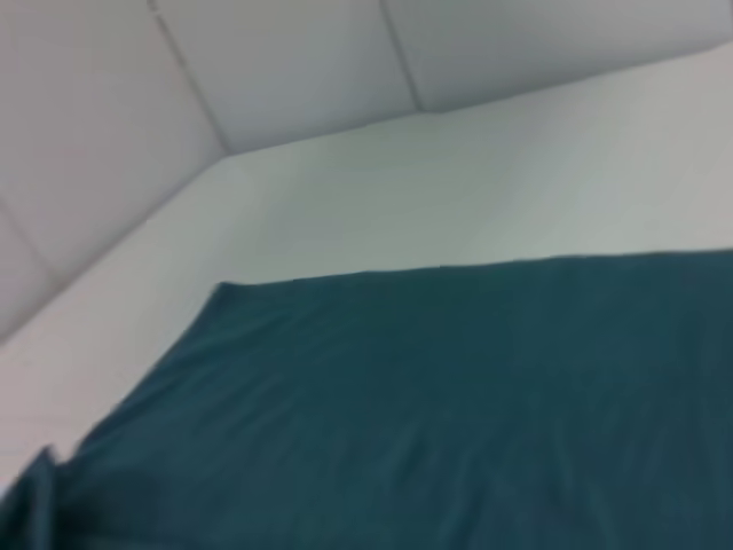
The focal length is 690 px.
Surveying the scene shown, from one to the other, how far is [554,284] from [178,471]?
29.9 centimetres

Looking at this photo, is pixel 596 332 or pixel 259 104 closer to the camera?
pixel 596 332

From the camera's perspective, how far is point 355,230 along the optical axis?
71.9cm

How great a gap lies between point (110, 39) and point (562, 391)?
860mm

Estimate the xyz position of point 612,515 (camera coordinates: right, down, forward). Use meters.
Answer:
(0.113, 0.112, 0.330)

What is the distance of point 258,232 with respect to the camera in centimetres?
82.3

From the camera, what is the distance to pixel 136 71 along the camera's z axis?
3.385 ft

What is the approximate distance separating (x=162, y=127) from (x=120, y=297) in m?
0.354

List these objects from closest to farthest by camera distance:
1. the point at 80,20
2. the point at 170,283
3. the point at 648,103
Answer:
the point at 648,103
the point at 170,283
the point at 80,20

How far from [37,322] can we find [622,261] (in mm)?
697

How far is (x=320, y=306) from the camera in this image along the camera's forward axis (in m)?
0.611

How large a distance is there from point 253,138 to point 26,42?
0.351m

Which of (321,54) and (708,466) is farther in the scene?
(321,54)

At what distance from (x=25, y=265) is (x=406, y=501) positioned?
2.288ft

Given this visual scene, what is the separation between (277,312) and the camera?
0.631 metres

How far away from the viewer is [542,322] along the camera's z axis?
47.2 centimetres

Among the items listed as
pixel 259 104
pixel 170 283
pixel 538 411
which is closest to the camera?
pixel 538 411

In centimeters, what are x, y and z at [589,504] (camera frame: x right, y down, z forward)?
(10.5, 11.0, 33.9)

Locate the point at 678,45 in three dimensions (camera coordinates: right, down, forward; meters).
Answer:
(0.338, -0.257, 0.776)

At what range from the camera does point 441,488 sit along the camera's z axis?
384 mm

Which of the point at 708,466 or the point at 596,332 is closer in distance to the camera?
the point at 708,466

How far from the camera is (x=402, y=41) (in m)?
0.912

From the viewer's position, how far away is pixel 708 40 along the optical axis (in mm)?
762
